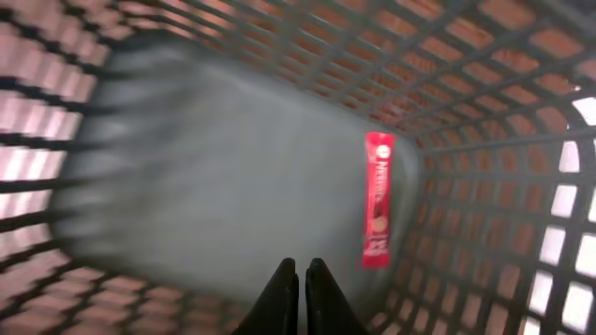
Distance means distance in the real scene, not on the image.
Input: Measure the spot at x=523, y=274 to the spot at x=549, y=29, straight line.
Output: 17.1 centimetres
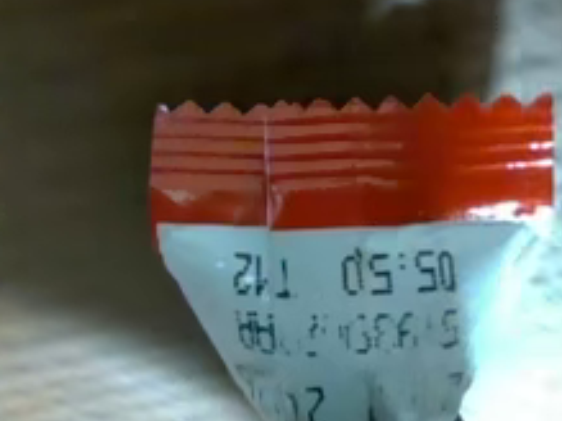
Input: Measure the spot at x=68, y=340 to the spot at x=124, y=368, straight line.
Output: 0.7 centimetres
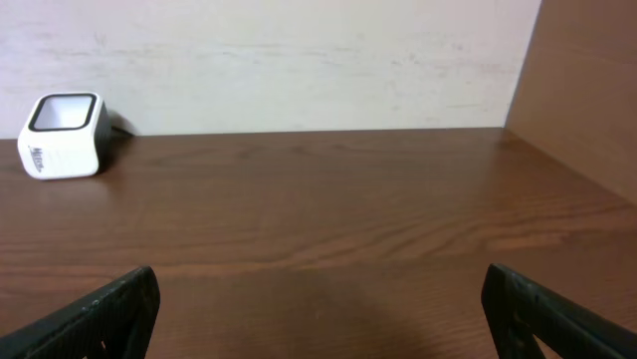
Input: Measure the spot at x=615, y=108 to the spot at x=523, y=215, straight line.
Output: 23.2 centimetres
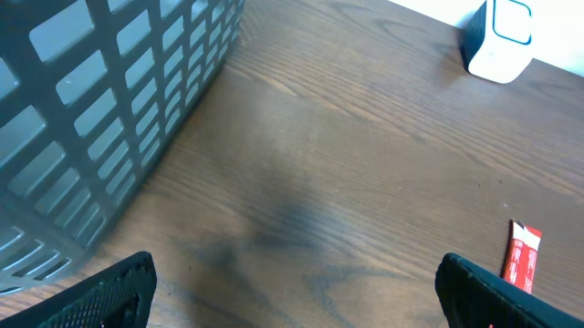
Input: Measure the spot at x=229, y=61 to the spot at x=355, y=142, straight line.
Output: 18.8 centimetres
